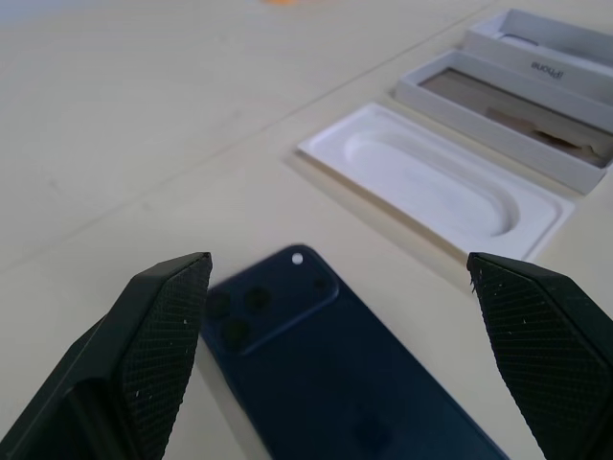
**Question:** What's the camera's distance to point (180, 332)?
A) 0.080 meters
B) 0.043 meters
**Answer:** A

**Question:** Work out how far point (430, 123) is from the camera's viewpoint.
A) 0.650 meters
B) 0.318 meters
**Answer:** B

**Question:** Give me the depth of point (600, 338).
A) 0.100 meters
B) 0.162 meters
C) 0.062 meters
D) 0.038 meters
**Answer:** C

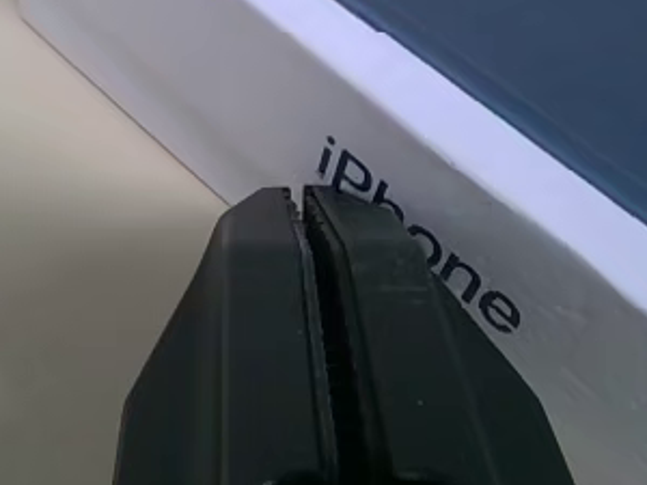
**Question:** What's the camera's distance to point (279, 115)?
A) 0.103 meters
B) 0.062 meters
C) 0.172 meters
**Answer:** A

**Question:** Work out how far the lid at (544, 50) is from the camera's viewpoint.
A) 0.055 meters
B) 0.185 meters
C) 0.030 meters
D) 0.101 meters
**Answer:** D

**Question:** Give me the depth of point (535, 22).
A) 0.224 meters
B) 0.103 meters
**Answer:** B

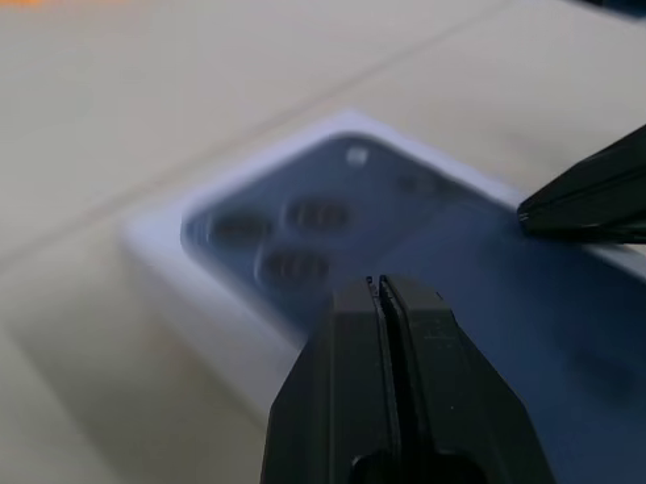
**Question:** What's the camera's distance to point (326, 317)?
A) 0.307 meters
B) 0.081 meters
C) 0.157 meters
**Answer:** B

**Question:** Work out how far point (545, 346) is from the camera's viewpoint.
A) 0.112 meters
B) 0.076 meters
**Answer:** A

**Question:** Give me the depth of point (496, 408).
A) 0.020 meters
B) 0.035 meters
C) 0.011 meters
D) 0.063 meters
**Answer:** D

